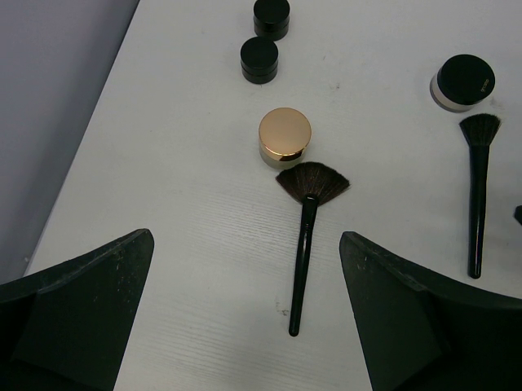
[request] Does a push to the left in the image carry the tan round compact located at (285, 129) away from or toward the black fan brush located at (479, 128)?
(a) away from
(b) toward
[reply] (a)
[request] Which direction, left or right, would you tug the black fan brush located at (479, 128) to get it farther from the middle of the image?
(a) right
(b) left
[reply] (a)
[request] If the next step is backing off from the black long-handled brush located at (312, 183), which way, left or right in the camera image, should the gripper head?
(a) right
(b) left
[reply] (b)
